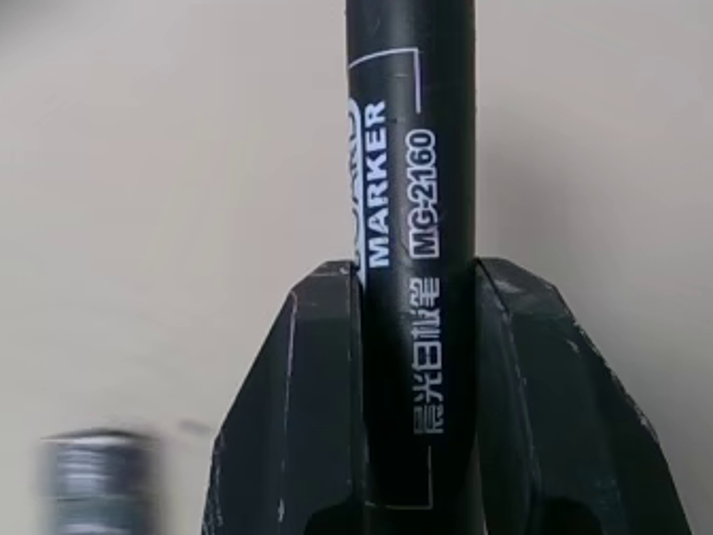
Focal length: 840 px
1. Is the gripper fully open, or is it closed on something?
The gripper is closed on a black marker.
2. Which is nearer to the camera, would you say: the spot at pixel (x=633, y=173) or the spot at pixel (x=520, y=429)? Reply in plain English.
That would be the spot at pixel (x=520, y=429).
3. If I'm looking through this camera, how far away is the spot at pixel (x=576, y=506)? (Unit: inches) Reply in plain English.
About 3.1 inches from the camera.
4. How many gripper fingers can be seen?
Two gripper fingers can be seen.
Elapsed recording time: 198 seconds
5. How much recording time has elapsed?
The elapsed recording time is 198 seconds.
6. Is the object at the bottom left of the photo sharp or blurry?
Blurry
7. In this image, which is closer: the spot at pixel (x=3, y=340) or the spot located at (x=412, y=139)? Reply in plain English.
It's the spot located at (x=412, y=139).
